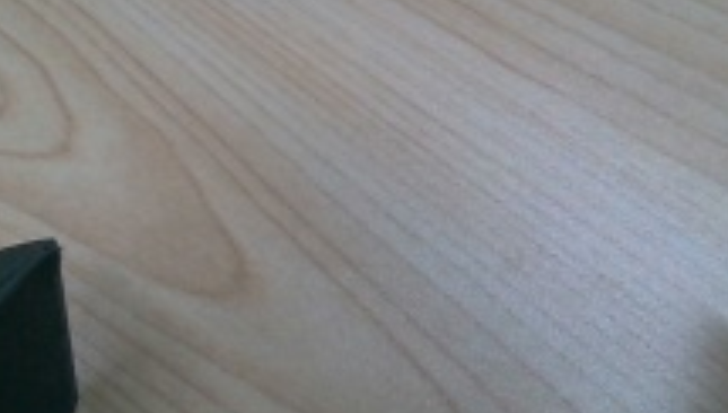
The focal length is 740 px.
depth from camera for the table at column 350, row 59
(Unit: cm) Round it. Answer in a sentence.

The z-distance from the camera to the table at column 350, row 59 is 12cm.

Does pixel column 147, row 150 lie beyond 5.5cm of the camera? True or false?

true

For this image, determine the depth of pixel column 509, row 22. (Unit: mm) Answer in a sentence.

In camera coordinates, pixel column 509, row 22 has a depth of 125mm.

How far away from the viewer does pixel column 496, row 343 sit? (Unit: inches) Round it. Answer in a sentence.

The distance from the camera to pixel column 496, row 343 is 4in.

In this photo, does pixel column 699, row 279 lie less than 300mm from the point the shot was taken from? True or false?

true

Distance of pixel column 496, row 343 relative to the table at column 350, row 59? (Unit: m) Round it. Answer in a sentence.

Taking depth into account, the table at column 350, row 59 and pixel column 496, row 343 are 0.05m apart.

